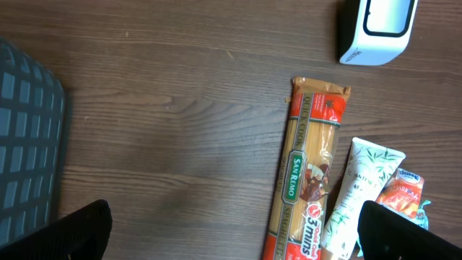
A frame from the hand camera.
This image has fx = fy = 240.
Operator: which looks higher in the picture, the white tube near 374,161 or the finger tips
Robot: the white tube near 374,161
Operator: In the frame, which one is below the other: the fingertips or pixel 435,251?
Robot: pixel 435,251
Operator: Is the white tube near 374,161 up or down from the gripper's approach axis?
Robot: down
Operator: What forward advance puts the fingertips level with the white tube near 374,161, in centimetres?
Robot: 23.0 centimetres
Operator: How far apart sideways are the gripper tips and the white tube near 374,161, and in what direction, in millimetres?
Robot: right by 218 millimetres
